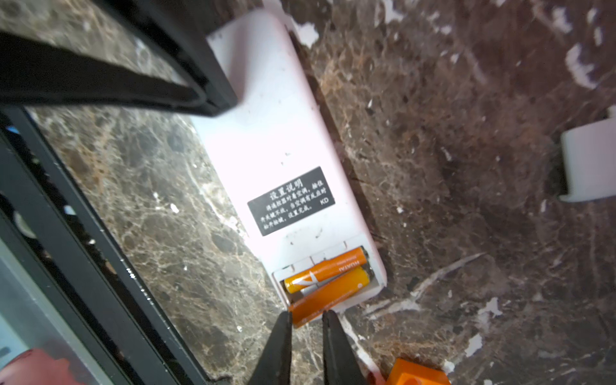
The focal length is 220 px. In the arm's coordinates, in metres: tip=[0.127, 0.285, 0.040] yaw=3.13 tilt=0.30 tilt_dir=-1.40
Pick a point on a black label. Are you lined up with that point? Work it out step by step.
Black label: at (302, 197)
Where the gripper would land: (303, 314)
Gap right in the image ≈ -0.001 m
Gap up in the image ≈ 0.051 m
Image right, in the arm's axes = (cos(yaw), sin(yaw)) = (cos(3.13), sin(3.13)) = (-1.000, 0.012)
Image up, in the arm's axes = (-sin(yaw), cos(yaw)) = (-0.012, -1.000)
Move = gap right × image right + gap up × image up = -0.001 × (-1.000, 0.012) + 0.051 × (-0.012, -1.000) = (0.000, -0.051) m
Goal = tip + move = (0.127, 0.285) + (0.000, -0.051) = (0.127, 0.234) m
Distance to move = √(0.000² + (-0.051)²) = 0.051 m
Lined up (within 0.02 m)? 0.051 ≥ 0.02, so no
